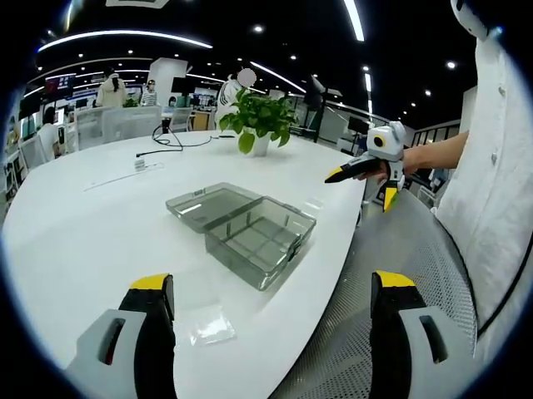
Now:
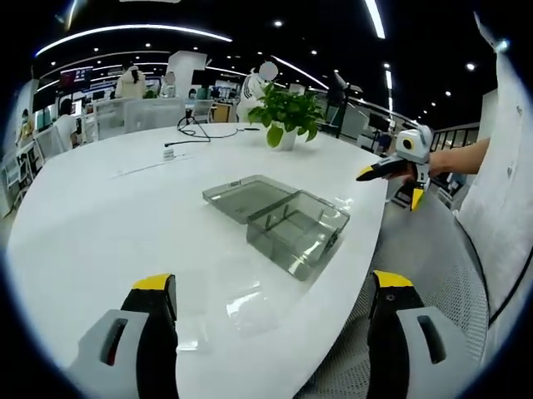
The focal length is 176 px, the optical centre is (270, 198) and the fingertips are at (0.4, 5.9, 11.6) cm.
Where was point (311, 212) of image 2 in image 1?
[276, 218]
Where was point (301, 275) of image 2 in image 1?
[261, 285]
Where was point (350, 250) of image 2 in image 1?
[318, 256]
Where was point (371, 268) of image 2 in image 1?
[342, 274]
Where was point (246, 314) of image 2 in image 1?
[203, 325]
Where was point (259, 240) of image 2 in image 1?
[218, 250]
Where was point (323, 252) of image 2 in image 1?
[285, 260]
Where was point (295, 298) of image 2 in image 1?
[255, 308]
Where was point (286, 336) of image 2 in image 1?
[245, 348]
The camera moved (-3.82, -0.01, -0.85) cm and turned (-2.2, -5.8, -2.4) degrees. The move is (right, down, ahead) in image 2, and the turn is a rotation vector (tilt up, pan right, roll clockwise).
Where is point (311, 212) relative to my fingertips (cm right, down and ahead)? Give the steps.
Same point in image 1: (276, 218)
Lens distortion: small
Without the rotation = (276, 218) rotated by (2.2, 5.8, 2.4) degrees = (293, 212)
Shift in x = 293 - 311 = -18 px
Pixels from centre = 293 - 270 = 23 px
Depth = (focal length · move right - pixels from centre · move ahead) / shift = (176 · (-3.82) - 23 · (-0.85)) / (-18) = (-672.32 - (-19.55)) / (-18) = -652.77 / (-18) = 36.3 cm
Right of the camera = (x - centre x) · depth / focal length = (311 - 270) · 36.3 / 176 = 8.5 cm
Down from the camera = (y - centre y) · depth / focal length = (212 - 198) · 36.3 / 176 = 2.9 cm
Offset = (right, down, depth) - fingertips = (8.5, 2.9, 36.3) - (0.4, 5.9, 11.6) = (8.1, -3.0, 24.7) cm
Is that point where the fingertips would close? no
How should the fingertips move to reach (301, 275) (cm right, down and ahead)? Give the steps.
Same point in image 1: (261, 285)
Lens distortion: too large to triangulate
Depth ≈ 21.7 cm
Right of the camera ≈ 4.2 cm
Down from the camera ≈ 10.3 cm
Offset = (right, down, depth) - fingertips = (4.2, 10.3, 21.7) - (0.4, 5.9, 11.6) = (3.8, 4.4, 10.1) cm
Is that point where the fingertips would close? no
